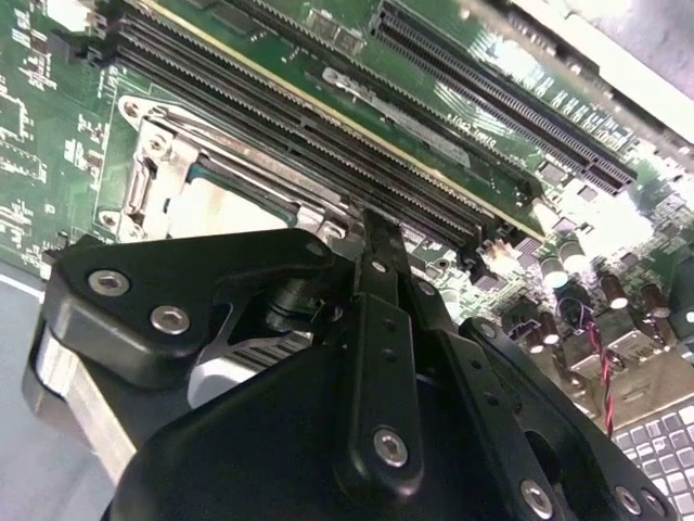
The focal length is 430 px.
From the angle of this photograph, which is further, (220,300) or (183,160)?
(183,160)

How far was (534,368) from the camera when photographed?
110 mm

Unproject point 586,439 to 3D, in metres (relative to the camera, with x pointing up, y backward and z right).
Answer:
(-0.037, -0.088, 0.050)

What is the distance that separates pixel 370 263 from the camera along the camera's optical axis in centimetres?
12.3

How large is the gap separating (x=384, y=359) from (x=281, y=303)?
3.7cm

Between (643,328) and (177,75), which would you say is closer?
(177,75)

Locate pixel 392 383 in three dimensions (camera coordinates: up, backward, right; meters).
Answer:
(-0.022, -0.075, 0.008)

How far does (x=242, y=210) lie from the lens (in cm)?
16.0

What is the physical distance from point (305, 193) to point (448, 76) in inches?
2.55

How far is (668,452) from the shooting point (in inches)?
5.74

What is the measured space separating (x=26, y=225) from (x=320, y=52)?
16.2cm

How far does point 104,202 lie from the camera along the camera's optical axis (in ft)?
0.584

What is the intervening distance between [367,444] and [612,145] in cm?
12.3

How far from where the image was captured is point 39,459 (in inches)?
6.82

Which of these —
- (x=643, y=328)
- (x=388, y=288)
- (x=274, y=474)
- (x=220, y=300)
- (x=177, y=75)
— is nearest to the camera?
(x=274, y=474)

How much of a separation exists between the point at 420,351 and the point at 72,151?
0.151 metres

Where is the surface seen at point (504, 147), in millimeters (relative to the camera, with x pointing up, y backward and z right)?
(36, -138, 51)

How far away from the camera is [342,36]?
124mm

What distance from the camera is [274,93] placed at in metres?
0.137

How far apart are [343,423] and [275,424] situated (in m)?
0.010

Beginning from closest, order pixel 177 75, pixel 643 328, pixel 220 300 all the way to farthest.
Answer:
pixel 220 300 < pixel 177 75 < pixel 643 328

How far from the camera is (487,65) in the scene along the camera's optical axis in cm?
12.2
